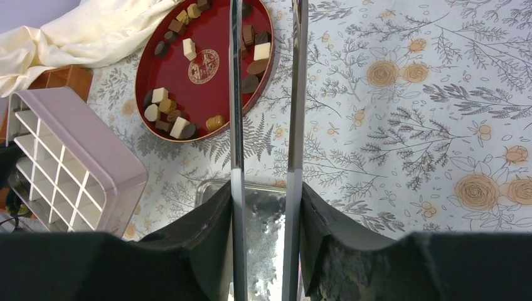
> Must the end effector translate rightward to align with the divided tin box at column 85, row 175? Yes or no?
no
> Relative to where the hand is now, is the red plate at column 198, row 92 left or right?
left
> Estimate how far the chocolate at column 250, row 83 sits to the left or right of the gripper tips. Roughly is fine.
1 inch to the left
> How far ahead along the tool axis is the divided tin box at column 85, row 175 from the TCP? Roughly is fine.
about 4 inches
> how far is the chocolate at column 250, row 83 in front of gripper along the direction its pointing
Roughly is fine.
about 11 inches
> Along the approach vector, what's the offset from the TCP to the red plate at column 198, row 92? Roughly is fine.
about 13 inches
